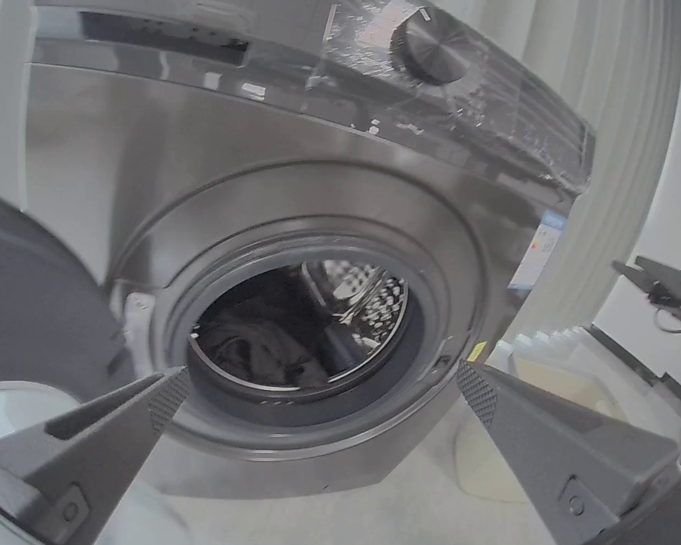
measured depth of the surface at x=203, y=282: 0.229 m
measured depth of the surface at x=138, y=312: 0.229 m
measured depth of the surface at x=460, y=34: 0.165 m
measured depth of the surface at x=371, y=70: 0.164 m
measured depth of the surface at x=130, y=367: 0.216 m
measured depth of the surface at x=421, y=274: 0.298 m
